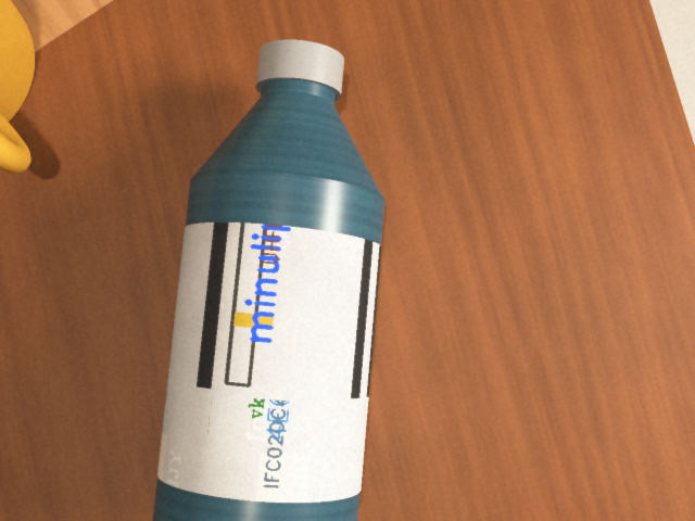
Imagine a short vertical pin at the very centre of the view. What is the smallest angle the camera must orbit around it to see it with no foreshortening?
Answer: 84 degrees
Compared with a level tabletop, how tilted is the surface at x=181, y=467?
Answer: 41 degrees
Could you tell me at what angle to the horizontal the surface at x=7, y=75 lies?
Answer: 86 degrees
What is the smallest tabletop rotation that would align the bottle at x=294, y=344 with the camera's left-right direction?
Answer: 85 degrees
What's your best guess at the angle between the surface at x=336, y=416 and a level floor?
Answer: 44 degrees
